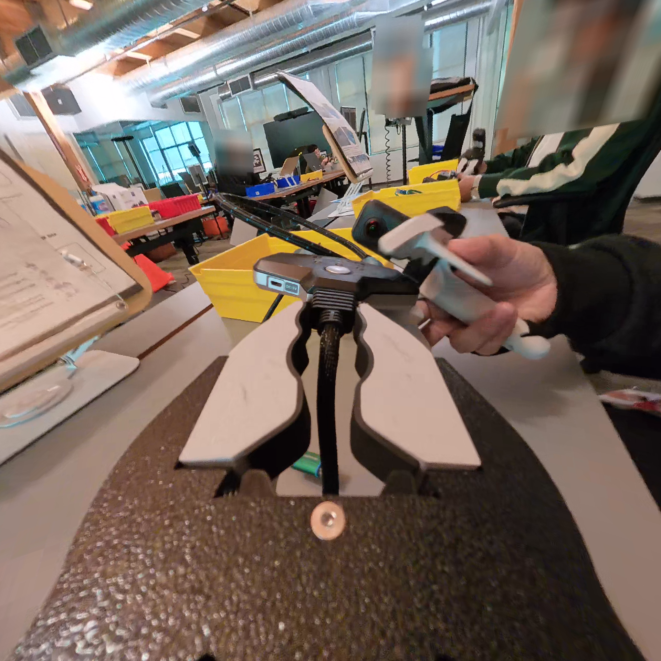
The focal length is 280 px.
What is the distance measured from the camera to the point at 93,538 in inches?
1.96

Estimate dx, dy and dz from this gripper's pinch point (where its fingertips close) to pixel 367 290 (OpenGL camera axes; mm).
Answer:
(21, 11, -11)

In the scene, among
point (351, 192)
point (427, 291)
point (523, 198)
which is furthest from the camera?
point (351, 192)

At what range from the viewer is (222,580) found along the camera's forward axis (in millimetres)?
42

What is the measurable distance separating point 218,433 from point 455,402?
63mm

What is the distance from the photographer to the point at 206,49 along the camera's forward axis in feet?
14.991

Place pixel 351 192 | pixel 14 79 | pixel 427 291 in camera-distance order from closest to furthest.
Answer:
pixel 427 291
pixel 351 192
pixel 14 79

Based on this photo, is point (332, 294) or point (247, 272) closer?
point (332, 294)

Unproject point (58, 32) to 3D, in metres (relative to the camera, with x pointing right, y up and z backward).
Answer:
(-3.353, 3.670, -3.412)

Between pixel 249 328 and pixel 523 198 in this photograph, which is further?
pixel 523 198

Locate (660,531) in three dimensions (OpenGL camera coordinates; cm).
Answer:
(19.8, -12.0, -16.6)

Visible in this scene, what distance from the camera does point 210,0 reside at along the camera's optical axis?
9.849 feet

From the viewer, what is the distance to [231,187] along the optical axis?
3.399 m

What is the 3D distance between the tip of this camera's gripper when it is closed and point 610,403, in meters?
0.414

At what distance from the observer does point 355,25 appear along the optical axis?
4.387 metres

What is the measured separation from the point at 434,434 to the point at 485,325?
16.3 cm

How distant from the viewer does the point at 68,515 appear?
24.1 cm

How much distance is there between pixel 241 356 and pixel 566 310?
254mm

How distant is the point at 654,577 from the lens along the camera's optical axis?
0.151 m

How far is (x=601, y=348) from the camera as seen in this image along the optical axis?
0.248 metres

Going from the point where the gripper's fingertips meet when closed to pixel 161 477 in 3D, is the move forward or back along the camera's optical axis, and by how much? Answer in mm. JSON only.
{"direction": "back", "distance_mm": 84}

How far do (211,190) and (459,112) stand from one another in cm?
380.9

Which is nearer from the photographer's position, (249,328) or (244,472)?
(244,472)

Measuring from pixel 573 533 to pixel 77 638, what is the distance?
8.0 centimetres

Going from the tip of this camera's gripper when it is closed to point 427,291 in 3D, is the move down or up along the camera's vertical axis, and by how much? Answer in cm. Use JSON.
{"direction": "up", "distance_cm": 1.9}

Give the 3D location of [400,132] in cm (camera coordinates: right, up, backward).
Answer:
(98.5, 279.5, -391.9)

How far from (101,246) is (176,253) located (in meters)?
4.981
